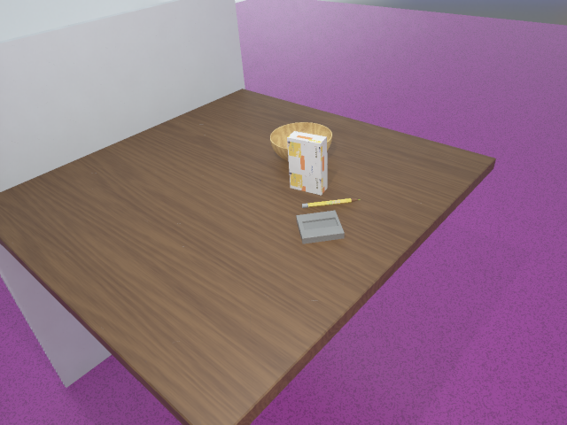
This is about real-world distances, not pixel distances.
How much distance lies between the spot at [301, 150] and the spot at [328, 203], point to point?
about 117 millimetres

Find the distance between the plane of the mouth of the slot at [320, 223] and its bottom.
about 4 millimetres

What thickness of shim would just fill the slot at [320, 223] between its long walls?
about 26 millimetres

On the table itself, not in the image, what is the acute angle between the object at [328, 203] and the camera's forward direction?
about 86°

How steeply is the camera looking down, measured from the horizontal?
about 35°

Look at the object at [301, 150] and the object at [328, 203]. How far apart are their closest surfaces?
about 32 millimetres

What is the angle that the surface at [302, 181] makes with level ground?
about 90°

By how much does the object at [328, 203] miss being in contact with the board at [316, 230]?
about 35 millimetres

